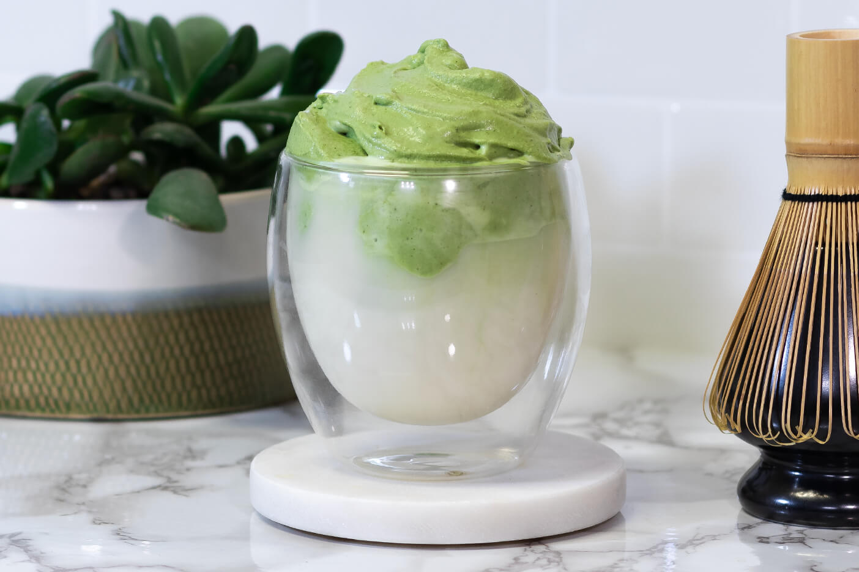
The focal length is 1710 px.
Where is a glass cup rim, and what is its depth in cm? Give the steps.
Pixel: (420, 168)
Edges: (281, 161), (565, 163)
Apparent span = √((565 − 281)² + (163 − 161)²) = 284 px
Real span ≈ 7.4 cm
Distance from the camera = focal length × real span / apparent span = 1710 × 7.4 / 284 = 44.6 cm
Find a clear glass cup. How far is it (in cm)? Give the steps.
Pixel: (431, 307)
Edges: (353, 163), (513, 467)
Apparent span = √((513 − 353)² + (467 − 163)²) = 344 px
Real span ≈ 9.2 cm
Distance from the camera = focal length × real span / apparent span = 1710 × 9.2 / 344 = 45.7 cm
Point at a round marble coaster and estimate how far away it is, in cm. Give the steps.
Pixel: (439, 506)
Edges: (251, 495), (624, 493)
Apparent span = √((624 − 251)² + (495 − 493)²) = 373 px
Real span ≈ 10.0 cm
Distance from the camera = focal length × real span / apparent span = 1710 × 10.0 / 373 = 45.8 cm
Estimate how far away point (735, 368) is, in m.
0.46
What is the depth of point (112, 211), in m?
0.56
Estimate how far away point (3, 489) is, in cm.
50.4
